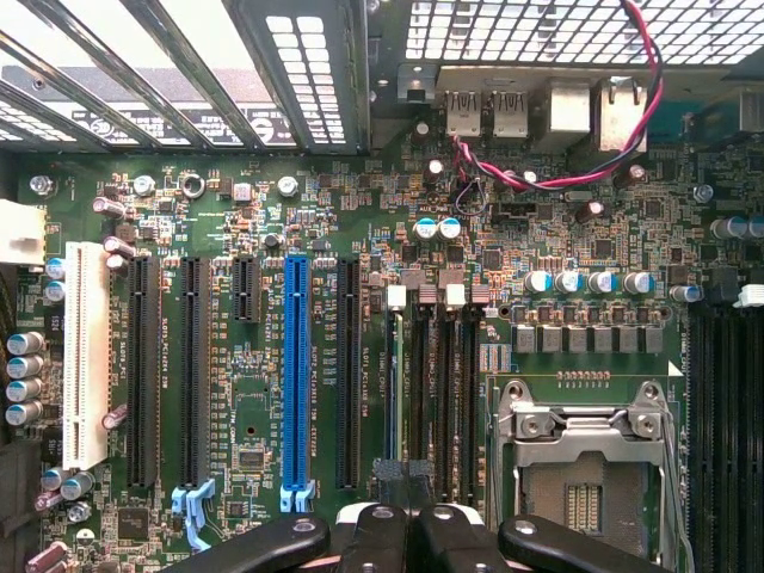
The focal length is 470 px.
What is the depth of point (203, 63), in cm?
12.0
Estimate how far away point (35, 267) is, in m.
0.188
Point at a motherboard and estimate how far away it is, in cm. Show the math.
Location: (282, 334)
Edge pixels: (41, 347), (688, 341)
Apparent size = √((688 − 41)² + (347 − 341)²) = 647 px
Real size ≈ 26.7 cm
Depth = focal length × real size ÷ apparent size = 470 × 26.7 ÷ 647 = 19.4 cm
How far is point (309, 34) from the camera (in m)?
0.103
